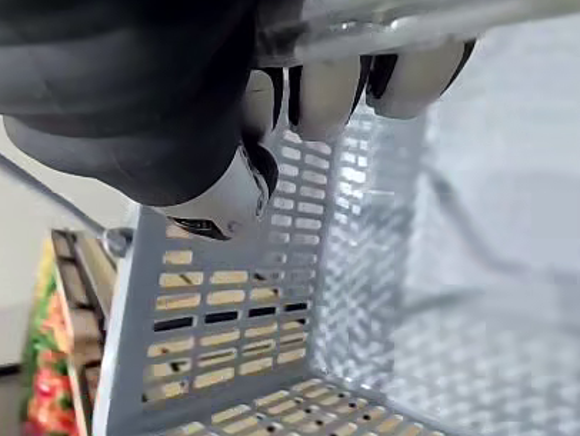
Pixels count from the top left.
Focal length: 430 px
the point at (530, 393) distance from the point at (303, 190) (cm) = 19
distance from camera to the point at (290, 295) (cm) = 35
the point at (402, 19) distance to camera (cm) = 6
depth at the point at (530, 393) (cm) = 28
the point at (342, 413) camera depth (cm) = 32
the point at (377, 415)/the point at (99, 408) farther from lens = point at (377, 415)
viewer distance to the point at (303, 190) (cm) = 34
